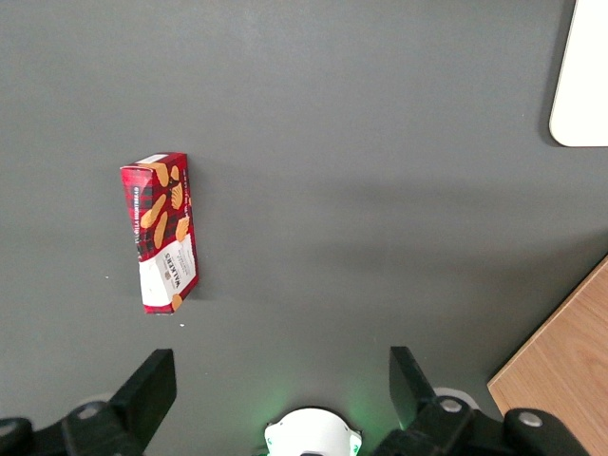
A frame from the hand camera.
Prompt: Estimate, in the real 3D scene, the distance from the tray at [581, 76] to the red cookie box at [161, 232]. Round it.
Response: 58 centimeters.

Prompt: Estimate the distance that separates point [150, 151] and point [527, 179]. Round it.
Response: 54 centimeters.

Prompt: How far does point [57, 371] lie from the point of view of this shot? Round it.
Response: 71 centimeters.

Prompt: I'd like the distance from the camera to the red cookie box at [161, 232]. Round it.
Response: 51 centimeters.

Prompt: how far away is point [70, 335] from point [57, 371]
Round it.
Response: 10 centimeters.

Prompt: Estimate the extra distance from the camera to point [70, 335] compared with point [150, 151]. Round it.
Response: 14 centimeters.

